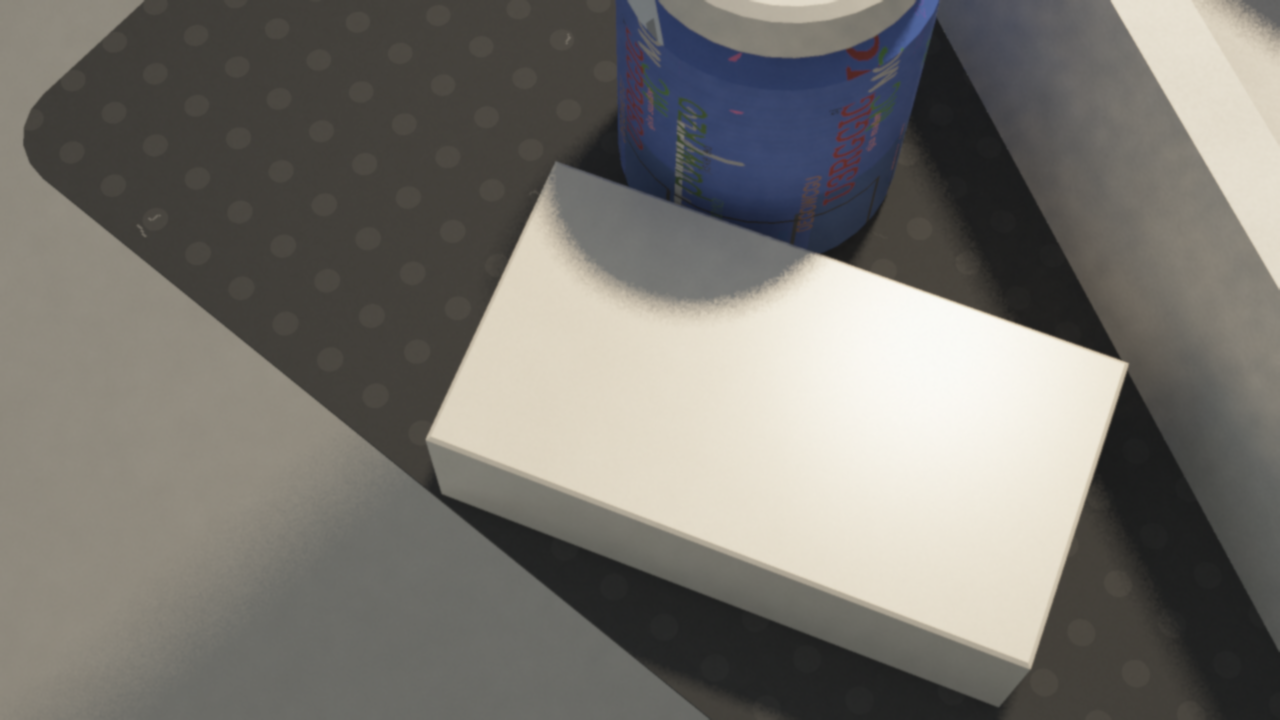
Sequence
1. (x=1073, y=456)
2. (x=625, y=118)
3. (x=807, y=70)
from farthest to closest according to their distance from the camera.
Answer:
(x=625, y=118)
(x=1073, y=456)
(x=807, y=70)

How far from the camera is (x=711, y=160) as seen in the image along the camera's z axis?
36.0cm

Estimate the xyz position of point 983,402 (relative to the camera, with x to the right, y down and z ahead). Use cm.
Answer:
(6.5, 0.8, 35.6)

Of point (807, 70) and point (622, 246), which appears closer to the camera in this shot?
point (807, 70)

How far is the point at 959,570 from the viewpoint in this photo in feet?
1.13

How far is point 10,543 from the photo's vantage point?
1306mm

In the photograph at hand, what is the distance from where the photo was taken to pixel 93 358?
1.36 meters

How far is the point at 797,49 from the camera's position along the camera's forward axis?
0.32m

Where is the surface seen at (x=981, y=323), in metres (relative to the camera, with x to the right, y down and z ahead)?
(0.066, -0.007, 0.362)

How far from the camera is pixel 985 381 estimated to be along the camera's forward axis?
0.36m

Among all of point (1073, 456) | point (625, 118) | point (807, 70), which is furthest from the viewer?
point (625, 118)

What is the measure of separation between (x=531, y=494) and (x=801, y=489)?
52mm

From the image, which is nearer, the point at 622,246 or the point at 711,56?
the point at 711,56

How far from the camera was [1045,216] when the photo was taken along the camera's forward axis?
0.41 m

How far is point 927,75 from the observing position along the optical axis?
0.42m

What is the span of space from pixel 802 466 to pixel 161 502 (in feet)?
3.40

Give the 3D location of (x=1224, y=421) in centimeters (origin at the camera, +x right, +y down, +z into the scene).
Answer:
(11.1, 1.2, 35.9)

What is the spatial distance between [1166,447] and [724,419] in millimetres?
99

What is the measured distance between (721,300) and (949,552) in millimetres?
65

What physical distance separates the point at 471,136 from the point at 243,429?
95.9 centimetres

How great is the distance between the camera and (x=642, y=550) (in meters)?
0.36

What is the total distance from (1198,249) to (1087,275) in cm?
5.4
